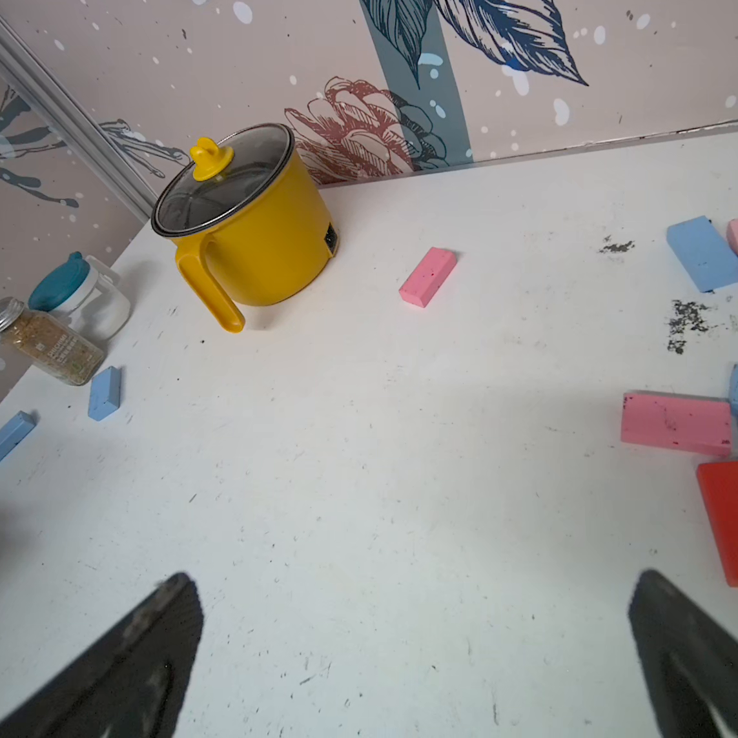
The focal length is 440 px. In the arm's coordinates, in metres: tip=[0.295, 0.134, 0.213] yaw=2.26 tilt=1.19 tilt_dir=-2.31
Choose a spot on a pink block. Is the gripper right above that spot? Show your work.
Pink block: pixel (661, 421)
Where the gripper would land: (540, 684)
Error right in the picture ≈ 0.101 m
Error up in the picture ≈ 0.126 m
Picture right, in the arm's axes = (cos(yaw), sin(yaw)) = (cos(2.26), sin(2.26)) = (-0.636, 0.772)
Picture up, in the arm's axes = (-sin(yaw), cos(yaw)) = (-0.772, -0.636)
Move = error right × picture right + error up × picture up = 0.101 × (-0.636, 0.772) + 0.126 × (-0.772, -0.636) = (-0.162, -0.002) m
New position = tip + move = (0.295, 0.134) + (-0.162, -0.002) = (0.133, 0.132) m
Length of the move = √((-0.162)² + (-0.002)²) = 0.162 m
Lined up (within 0.02 m)? 0.162 ≥ 0.02, so no
